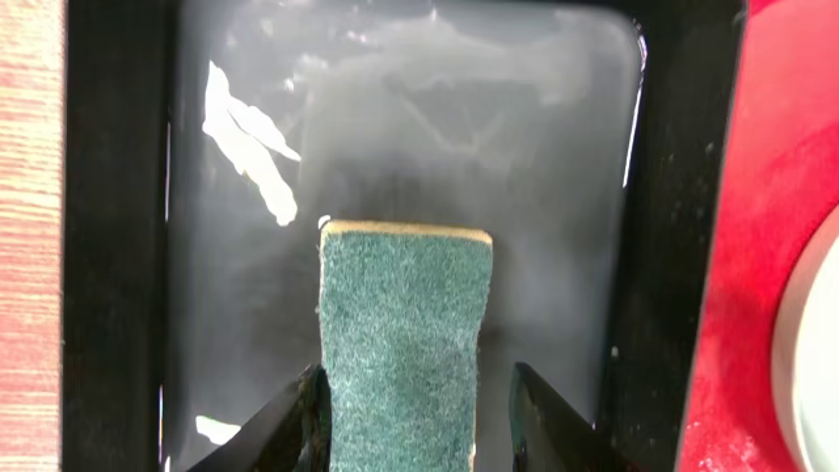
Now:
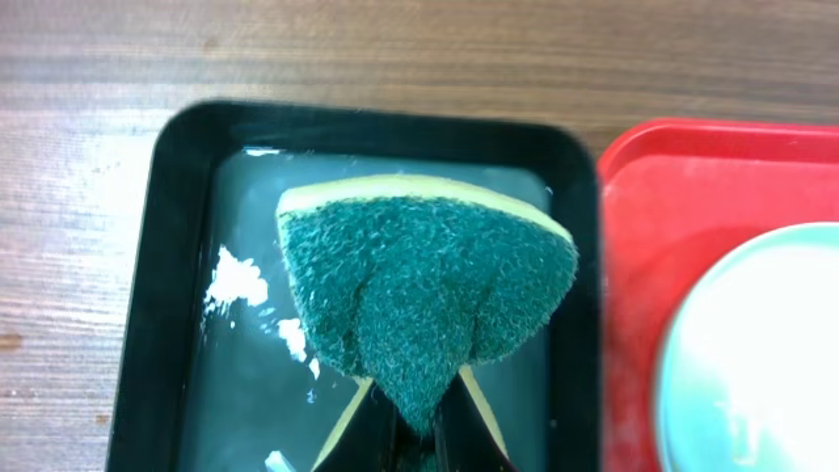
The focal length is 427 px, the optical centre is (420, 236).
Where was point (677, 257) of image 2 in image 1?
[812, 148]
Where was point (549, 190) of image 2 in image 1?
[644, 44]
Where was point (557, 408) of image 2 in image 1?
[622, 335]
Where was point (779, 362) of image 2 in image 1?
out of view
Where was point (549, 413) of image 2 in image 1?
[609, 339]
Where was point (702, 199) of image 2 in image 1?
out of view
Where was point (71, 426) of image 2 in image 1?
[40, 322]
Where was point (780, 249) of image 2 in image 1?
out of view
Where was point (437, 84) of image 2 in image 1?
out of view
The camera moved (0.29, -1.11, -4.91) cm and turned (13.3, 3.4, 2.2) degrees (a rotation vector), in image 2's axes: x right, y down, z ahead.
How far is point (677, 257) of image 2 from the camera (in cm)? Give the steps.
Match in image 1: (812, 148)
Lens distortion: small
Corrected for the turn = (812, 148) rotated by (-13.3, -3.4, -2.2) degrees = (758, 237)
Disparity in x = 758 - 677 = 81 px
Pixels from centre = 758 - 420 = 338 px
Depth = (focal length * move right - pixels from centre * move ahead) / disparity = (427 * 0.29 - 338 * (-4.91)) / 81 = (123.83 - (-1659.58)) / 81 = 1783.41 / 81 = 22.0 cm
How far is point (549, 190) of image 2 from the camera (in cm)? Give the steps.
Match in image 1: (644, 44)
Lens distortion: small
Corrected for the turn = (644, 44) rotated by (-13.3, -3.4, -2.2) degrees = (593, 150)
Disparity in x = 593 - 549 = 44 px
Pixels from centre = 593 - 420 = 173 px
Depth = (focal length * move right - pixels from centre * move ahead) / disparity = (427 * 0.29 - 173 * (-4.91)) / 44 = (123.83 - (-849.43)) / 44 = 973.26 / 44 = 22.1 cm
